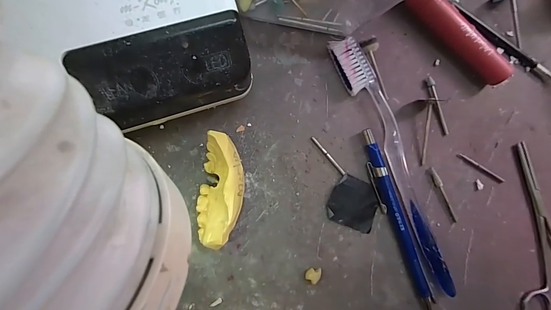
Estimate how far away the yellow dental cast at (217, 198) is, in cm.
17.2
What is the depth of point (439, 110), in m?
0.202
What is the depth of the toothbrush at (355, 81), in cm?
19.6
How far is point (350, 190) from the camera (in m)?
0.192
